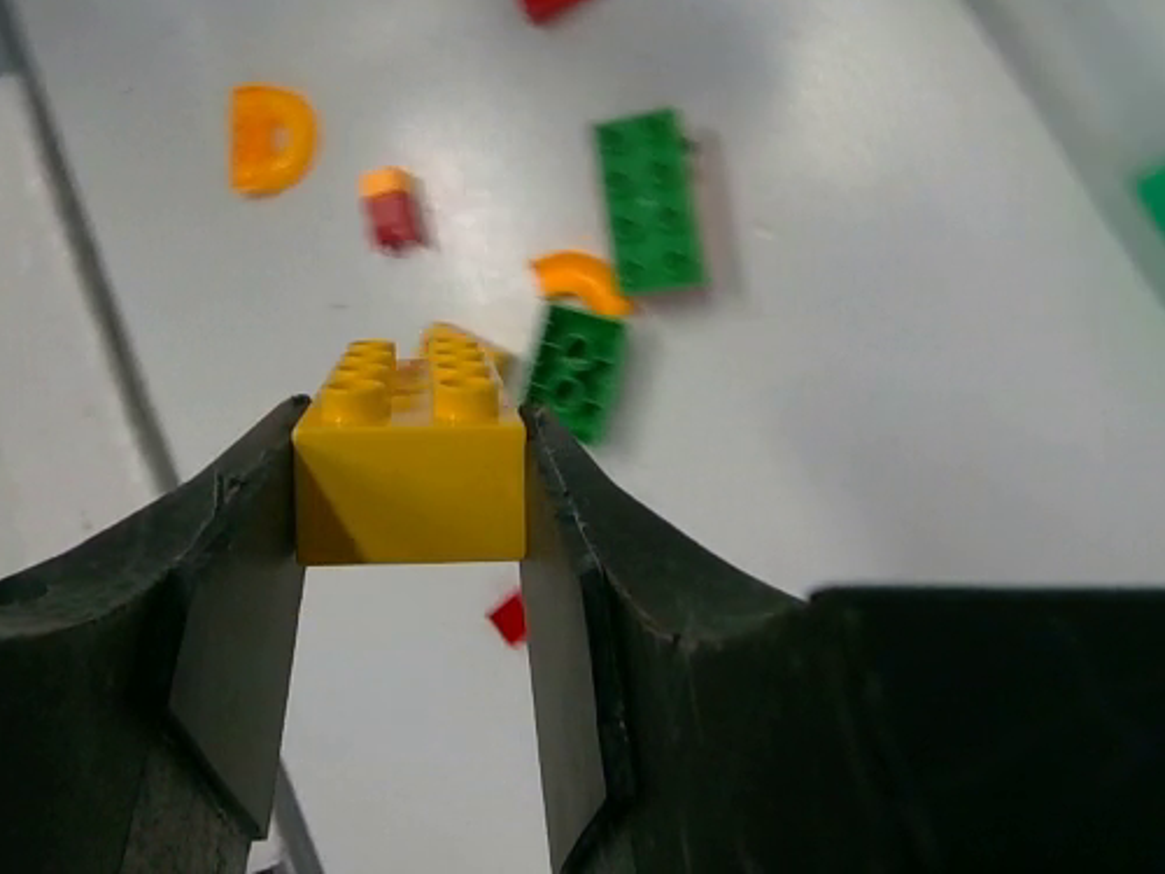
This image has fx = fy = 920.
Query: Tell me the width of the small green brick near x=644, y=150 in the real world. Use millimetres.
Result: ~30 mm
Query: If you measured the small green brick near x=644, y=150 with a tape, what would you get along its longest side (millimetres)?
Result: ~62 mm
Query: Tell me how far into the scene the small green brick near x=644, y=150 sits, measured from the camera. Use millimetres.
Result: ~322 mm
